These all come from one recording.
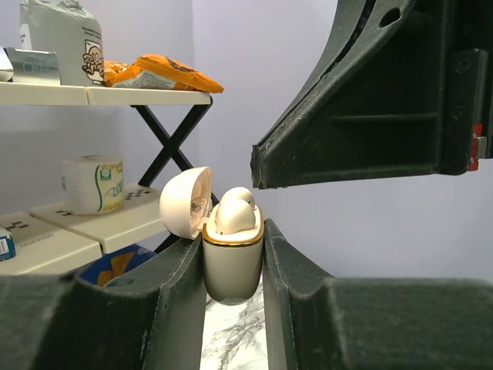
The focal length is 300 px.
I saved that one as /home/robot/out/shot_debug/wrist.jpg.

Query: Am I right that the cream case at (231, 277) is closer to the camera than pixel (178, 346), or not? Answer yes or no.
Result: no
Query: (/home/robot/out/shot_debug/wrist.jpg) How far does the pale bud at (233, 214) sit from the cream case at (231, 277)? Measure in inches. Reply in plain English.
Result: In the real scene, the cream case at (231, 277) and the pale bud at (233, 214) are separated by 0.9 inches, point to point.
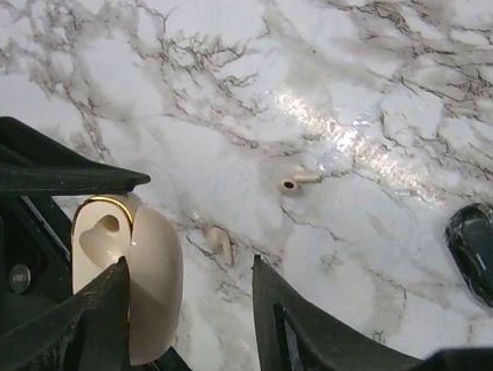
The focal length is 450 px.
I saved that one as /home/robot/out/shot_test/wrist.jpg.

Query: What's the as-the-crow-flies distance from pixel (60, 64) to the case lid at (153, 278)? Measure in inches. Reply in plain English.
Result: The distance of pixel (60, 64) from the case lid at (153, 278) is about 16.1 inches.
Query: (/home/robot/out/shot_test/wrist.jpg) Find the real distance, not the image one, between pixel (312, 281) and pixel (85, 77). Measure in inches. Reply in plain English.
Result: A string stretched from pixel (312, 281) to pixel (85, 77) would measure 12.2 inches.
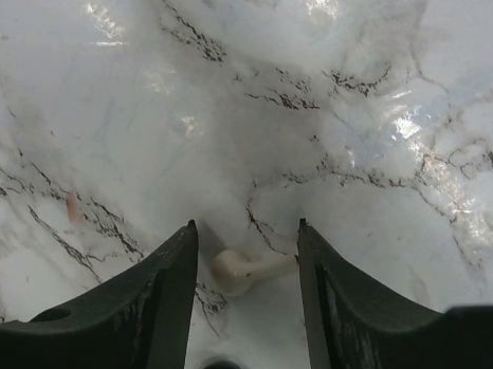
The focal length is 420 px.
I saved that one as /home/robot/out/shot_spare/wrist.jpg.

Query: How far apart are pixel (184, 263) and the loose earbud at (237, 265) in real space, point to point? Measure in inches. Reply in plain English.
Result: The real-world distance between pixel (184, 263) and the loose earbud at (237, 265) is approximately 1.6 inches.
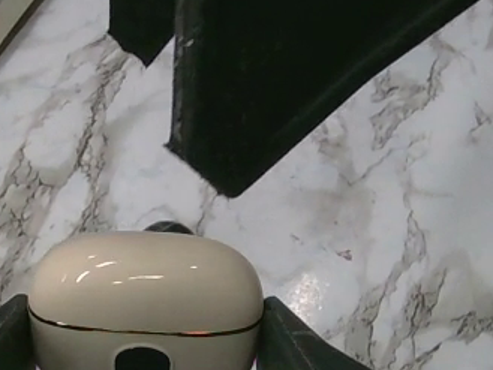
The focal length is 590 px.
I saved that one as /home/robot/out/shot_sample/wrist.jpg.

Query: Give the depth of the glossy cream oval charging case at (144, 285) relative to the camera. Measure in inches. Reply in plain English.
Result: In camera coordinates, the glossy cream oval charging case at (144, 285) has a depth of 4.7 inches.
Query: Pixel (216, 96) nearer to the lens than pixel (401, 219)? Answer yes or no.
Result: yes
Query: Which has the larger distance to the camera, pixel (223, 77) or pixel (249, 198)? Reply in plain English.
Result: Of pixel (223, 77) and pixel (249, 198), the more remote from the camera is pixel (249, 198).
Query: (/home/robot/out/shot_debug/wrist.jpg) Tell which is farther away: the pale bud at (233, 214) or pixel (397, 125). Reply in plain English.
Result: For the pale bud at (233, 214) versus pixel (397, 125), the deeper object is pixel (397, 125).
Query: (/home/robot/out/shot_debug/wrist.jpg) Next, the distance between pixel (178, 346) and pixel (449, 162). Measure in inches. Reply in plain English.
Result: Pixel (178, 346) and pixel (449, 162) sit about 5.0 inches from each other.
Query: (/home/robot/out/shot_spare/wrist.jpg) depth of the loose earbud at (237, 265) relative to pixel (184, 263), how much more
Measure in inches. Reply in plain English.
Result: From the camera, the loose earbud at (237, 265) is more distant than pixel (184, 263) by 1.4 inches.
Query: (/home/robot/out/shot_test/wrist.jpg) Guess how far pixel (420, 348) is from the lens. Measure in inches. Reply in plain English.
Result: The camera's distance to pixel (420, 348) comes out to 11.7 inches.
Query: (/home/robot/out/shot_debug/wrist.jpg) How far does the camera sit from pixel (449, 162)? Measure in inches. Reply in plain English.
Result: Measured from the camera, pixel (449, 162) is 5.0 inches away.
